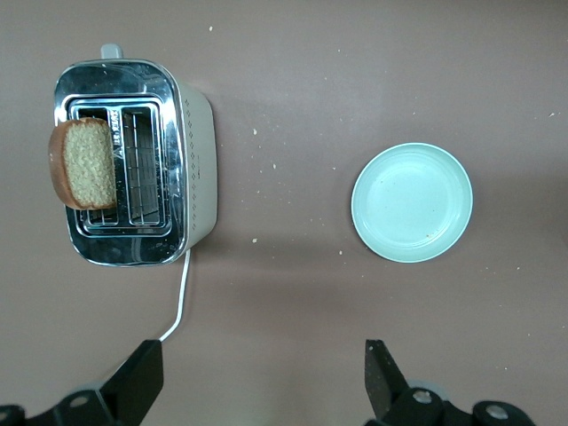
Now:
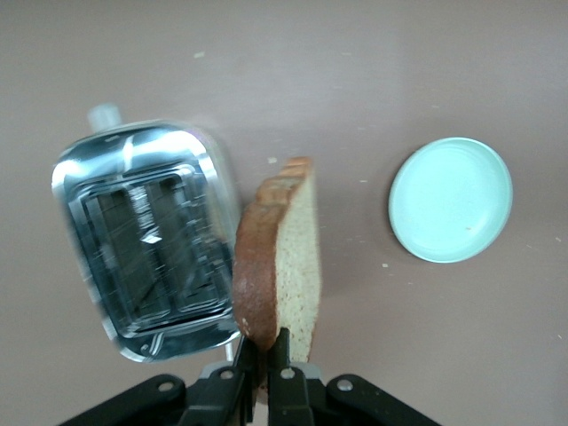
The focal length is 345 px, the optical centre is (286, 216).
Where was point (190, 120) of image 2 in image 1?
[191, 82]
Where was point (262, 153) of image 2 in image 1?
[247, 124]
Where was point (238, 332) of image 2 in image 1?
[174, 255]
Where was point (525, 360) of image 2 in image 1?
[466, 382]
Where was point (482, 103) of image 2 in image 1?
[459, 118]
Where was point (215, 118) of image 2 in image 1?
[213, 85]
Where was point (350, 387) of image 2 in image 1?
on the gripper
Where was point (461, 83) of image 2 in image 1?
[441, 96]
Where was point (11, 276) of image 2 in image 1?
[17, 185]
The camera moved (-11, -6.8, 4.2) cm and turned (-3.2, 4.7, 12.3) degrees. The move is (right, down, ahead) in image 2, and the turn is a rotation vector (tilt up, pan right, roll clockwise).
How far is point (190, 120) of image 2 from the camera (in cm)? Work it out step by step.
Match in image 1: (191, 82)
Lens distortion: small
Corrected for the turn = (191, 82) rotated by (3.2, -4.7, -12.3) degrees = (127, 83)
Disparity in x = 127 − 190 = -63 px
Pixels from centre = 127 − 286 = -159 px
Depth = (focal length × move right − pixels from centre × move ahead) / disparity = (345 × (-11) − (-159) × 4.2) / (-63) = (-3795 − (-667.8)) / (-63) = -3127.2 / (-63) = 49.6 cm
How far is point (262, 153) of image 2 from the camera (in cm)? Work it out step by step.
Match in image 1: (247, 124)
Lens distortion: small
Corrected for the turn = (247, 124) rotated by (3.2, -4.7, -12.3) degrees = (196, 116)
Disparity in x = 196 − 262 = -66 px
Pixels from centre = 196 − 286 = -90 px
Depth = (focal length × move right − pixels from centre × move ahead) / disparity = (345 × (-11) − (-90) × 4.2) / (-66) = (-3795 − (-378)) / (-66) = -3417 / (-66) = 51.8 cm
